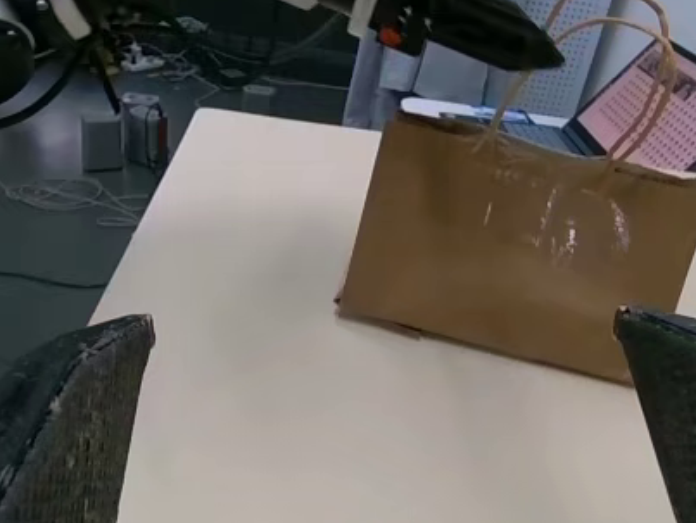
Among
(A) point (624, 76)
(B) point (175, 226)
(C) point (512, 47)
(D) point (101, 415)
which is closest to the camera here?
(D) point (101, 415)

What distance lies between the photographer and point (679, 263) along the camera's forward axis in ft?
1.267

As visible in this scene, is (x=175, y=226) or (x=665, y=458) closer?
(x=665, y=458)

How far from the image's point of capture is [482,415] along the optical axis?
0.373 m

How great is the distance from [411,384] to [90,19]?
0.260m

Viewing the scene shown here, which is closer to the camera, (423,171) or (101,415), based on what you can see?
(101,415)

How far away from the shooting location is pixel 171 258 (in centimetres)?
45.9

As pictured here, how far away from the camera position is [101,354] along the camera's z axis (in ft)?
0.264

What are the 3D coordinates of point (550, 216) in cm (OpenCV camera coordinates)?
(11.5, -2.5, 39.3)

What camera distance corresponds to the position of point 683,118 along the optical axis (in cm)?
90.7

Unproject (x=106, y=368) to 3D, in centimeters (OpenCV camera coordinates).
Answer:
(-3.0, 1.3, 8.1)

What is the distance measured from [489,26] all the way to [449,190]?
0.303ft

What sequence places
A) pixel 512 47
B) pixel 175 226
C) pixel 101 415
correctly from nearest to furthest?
pixel 101 415 < pixel 512 47 < pixel 175 226

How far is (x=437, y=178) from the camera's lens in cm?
39.7

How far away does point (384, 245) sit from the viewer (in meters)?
0.410

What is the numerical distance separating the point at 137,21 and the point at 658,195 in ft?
0.989

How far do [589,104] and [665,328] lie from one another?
3.279 ft

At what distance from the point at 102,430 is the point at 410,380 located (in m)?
0.319

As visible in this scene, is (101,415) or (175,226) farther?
(175,226)

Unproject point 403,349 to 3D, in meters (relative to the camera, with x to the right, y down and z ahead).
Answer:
(0.033, 0.053, 0.409)

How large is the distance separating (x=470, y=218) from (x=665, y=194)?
10.6 centimetres

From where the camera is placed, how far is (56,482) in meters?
0.066

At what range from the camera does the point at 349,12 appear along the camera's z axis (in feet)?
1.205
